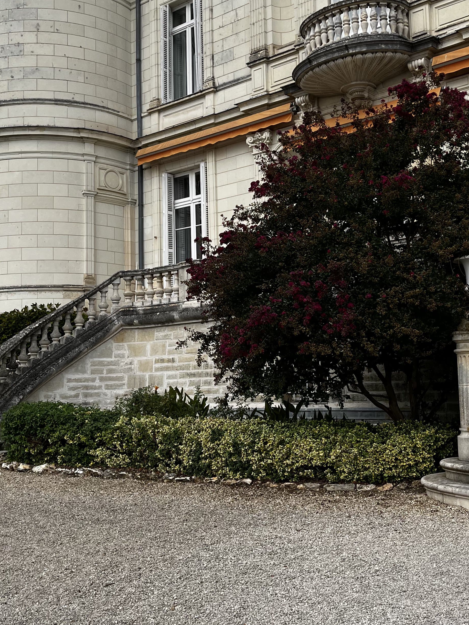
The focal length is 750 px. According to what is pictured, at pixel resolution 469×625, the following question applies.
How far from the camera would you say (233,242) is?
318 inches

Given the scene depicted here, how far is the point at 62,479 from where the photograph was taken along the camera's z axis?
9.05 meters

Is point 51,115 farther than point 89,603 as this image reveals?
Yes

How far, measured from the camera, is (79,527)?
6184 millimetres

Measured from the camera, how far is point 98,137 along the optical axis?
16932 millimetres

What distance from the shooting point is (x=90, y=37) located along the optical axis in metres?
17.2

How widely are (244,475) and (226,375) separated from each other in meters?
3.35

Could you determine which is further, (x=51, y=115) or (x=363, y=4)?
(x=51, y=115)

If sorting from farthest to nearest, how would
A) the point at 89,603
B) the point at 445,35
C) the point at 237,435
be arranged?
the point at 445,35 > the point at 237,435 > the point at 89,603

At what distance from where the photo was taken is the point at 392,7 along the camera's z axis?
1246 centimetres

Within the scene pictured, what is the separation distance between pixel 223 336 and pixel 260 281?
0.71 metres

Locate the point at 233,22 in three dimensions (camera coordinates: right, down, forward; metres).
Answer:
(-0.03, -6.29, 15.94)

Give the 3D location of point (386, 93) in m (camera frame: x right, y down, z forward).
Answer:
(2.75, -3.96, 13.18)

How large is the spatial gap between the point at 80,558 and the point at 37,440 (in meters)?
5.34

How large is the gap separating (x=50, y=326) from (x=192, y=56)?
7713 mm

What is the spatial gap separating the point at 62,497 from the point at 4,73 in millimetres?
12062

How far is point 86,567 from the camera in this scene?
4923 mm

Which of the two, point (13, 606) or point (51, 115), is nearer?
point (13, 606)

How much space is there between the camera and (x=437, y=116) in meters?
7.56

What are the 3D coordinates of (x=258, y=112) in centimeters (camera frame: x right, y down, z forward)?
(49, -407, 1497)

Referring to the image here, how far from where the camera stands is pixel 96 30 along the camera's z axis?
17.3 meters

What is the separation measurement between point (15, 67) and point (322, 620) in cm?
1573

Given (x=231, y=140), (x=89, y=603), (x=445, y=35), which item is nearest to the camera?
(x=89, y=603)
